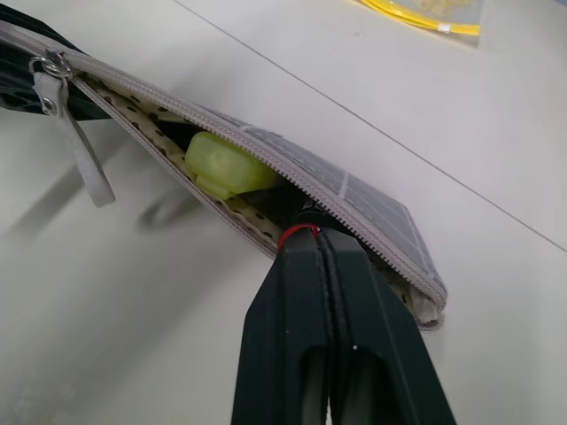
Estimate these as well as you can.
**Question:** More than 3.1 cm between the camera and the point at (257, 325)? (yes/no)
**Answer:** Yes

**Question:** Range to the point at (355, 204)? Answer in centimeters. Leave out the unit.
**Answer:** 11.0

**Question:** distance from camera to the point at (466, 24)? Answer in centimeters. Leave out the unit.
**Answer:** 39.1

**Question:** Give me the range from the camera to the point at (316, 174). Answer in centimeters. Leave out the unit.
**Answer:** 11.5

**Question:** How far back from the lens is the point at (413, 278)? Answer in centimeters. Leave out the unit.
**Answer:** 10.7

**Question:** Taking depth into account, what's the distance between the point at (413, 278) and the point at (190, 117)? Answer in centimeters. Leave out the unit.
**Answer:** 8.9

